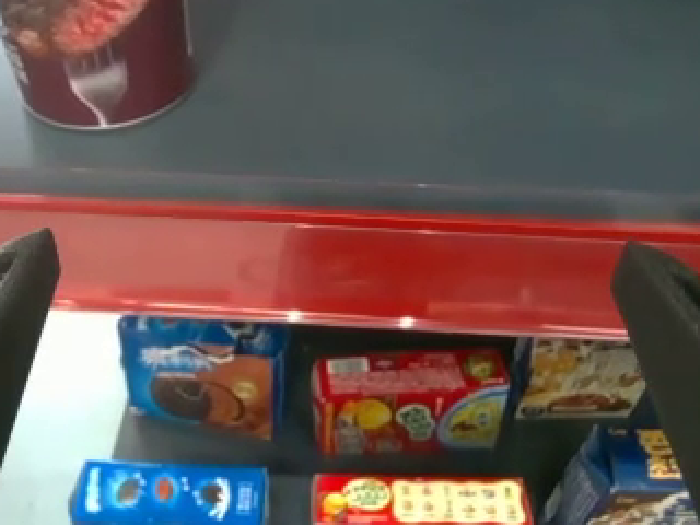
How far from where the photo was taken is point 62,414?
1.178 meters

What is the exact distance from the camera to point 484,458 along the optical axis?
1.983ft

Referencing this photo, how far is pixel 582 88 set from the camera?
270 mm

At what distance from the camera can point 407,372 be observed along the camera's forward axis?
56.2cm

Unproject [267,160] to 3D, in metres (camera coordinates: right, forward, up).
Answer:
(-0.027, 0.232, 0.033)

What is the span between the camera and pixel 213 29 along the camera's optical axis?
0.286 meters

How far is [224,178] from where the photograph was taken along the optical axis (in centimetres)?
22.6

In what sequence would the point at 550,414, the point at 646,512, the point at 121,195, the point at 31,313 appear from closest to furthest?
the point at 31,313
the point at 121,195
the point at 646,512
the point at 550,414

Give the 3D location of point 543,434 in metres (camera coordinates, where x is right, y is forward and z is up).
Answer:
(0.165, 0.622, -0.147)

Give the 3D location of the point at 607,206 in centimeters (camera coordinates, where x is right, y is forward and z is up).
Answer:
(7.8, 22.9, 1.7)

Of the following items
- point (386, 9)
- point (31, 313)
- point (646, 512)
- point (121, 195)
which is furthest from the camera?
point (646, 512)

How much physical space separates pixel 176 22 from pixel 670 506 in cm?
40.9

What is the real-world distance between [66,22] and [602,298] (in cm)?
18.9

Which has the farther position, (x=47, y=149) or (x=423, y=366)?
(x=423, y=366)

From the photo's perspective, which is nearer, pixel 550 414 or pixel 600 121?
pixel 600 121

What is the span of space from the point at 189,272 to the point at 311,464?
1.305 feet

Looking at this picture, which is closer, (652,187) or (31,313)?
(31,313)

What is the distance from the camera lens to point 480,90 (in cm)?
26.6

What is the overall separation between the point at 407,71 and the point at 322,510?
321 mm

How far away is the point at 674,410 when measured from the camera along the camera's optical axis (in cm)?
11.0

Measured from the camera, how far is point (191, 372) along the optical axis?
569 mm

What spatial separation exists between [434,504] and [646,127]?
320mm

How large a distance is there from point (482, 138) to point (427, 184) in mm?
32
